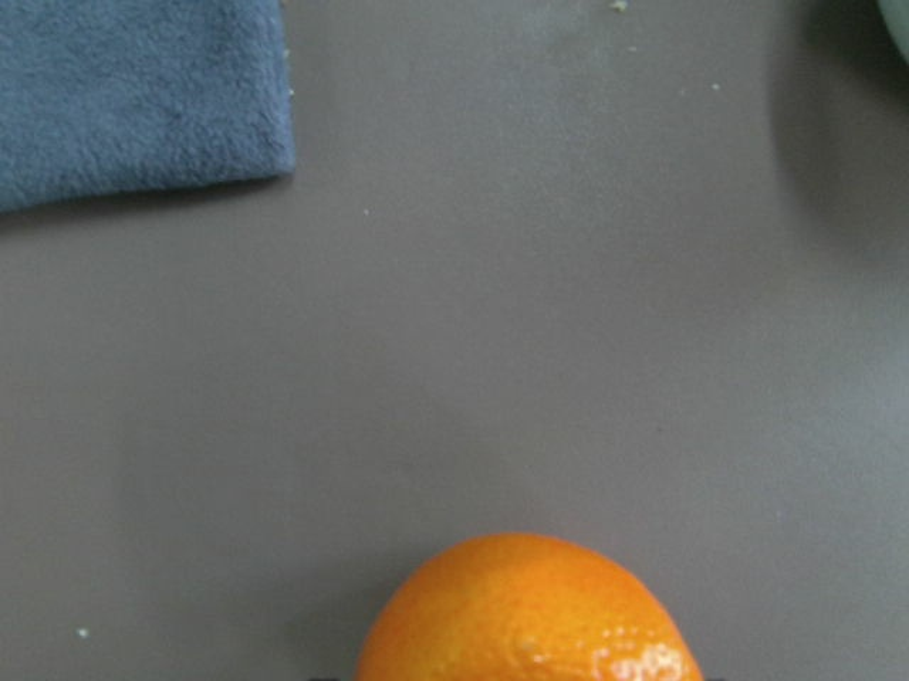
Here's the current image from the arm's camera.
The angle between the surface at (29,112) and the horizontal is 6°.
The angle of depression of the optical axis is 83°.
